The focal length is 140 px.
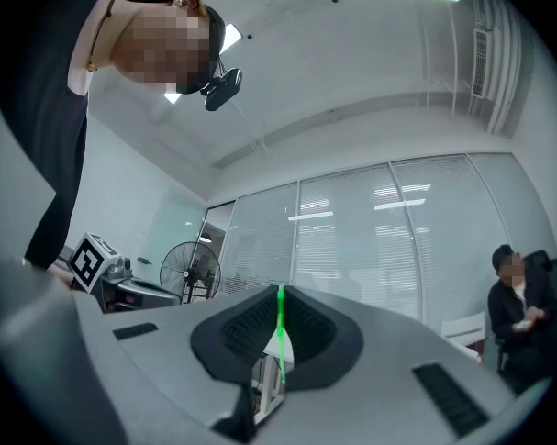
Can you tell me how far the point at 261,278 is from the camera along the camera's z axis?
1.36 metres

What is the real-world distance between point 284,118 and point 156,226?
104.34 inches

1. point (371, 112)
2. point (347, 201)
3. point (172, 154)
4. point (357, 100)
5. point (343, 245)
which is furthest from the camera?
point (172, 154)

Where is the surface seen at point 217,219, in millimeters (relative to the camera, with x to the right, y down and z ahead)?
(-1029, -45, 2249)

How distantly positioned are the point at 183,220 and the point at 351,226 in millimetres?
2471

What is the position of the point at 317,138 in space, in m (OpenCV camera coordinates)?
(0.619, -1.356, 1.982)

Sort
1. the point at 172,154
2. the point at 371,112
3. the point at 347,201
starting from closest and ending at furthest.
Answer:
the point at 347,201 → the point at 371,112 → the point at 172,154

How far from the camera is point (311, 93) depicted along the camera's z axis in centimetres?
157.9

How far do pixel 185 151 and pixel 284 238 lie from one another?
261.5 cm

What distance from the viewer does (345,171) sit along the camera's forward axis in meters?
1.46

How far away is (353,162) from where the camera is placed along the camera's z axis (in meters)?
1.46

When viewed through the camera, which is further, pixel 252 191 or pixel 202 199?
pixel 202 199

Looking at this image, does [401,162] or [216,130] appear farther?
[216,130]

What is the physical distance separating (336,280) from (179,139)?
11.205 feet

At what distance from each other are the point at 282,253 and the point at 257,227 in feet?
1.64

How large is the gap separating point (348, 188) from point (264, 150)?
178.6 cm

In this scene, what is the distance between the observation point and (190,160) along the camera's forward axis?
2.35 meters

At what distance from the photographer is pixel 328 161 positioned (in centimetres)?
164.9

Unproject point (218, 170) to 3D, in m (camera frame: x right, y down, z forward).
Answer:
(-1.383, -1.211, 2.959)

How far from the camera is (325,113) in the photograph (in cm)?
188.4

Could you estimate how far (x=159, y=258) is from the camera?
1683 mm

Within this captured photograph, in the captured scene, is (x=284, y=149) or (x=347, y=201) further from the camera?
(x=284, y=149)

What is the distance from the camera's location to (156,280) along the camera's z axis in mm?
1570
